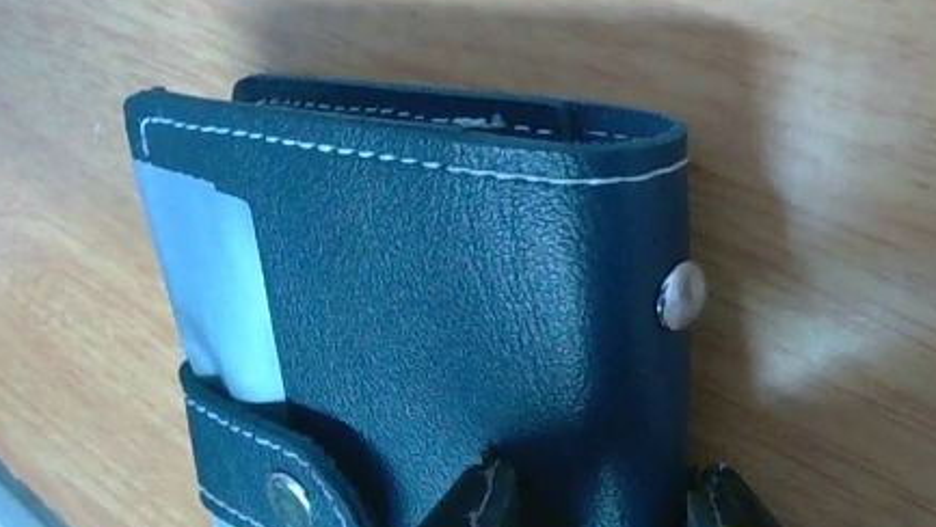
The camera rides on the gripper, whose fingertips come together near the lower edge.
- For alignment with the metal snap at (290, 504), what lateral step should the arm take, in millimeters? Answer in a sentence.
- For the fingers to line up with the metal snap at (290, 504), the hand should shift 39 mm left.
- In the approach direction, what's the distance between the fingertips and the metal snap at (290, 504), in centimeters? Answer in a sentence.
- Along the tool axis, the metal snap at (290, 504) sits beyond the tool tip by 0.9 cm.
